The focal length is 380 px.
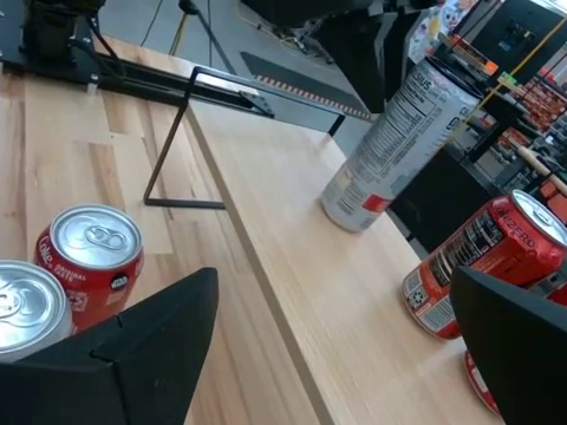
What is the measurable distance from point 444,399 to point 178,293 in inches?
9.90

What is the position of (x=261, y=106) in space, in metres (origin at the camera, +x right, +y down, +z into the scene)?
(-0.042, -0.205, 0.747)

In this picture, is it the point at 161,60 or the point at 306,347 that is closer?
the point at 306,347

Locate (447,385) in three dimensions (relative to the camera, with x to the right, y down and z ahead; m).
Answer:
(0.121, 0.128, 0.275)

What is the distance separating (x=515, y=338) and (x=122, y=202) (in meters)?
0.436

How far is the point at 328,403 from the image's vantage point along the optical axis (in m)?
0.220

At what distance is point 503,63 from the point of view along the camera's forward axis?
7.887 ft

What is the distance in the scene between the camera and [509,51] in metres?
2.389

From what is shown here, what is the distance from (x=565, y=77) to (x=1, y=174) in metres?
5.525

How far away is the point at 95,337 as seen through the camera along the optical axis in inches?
2.66

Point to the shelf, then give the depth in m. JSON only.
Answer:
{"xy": [272, 224], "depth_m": 0.313}

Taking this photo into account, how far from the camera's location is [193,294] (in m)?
0.088

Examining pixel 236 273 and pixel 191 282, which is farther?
pixel 236 273

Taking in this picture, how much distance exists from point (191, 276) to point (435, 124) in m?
0.238

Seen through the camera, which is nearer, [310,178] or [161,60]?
[310,178]

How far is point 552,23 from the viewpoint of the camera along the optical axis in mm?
2115

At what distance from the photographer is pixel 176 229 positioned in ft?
1.495

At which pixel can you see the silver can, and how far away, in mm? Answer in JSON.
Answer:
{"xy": [395, 146], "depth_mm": 296}

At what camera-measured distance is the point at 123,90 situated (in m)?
0.593
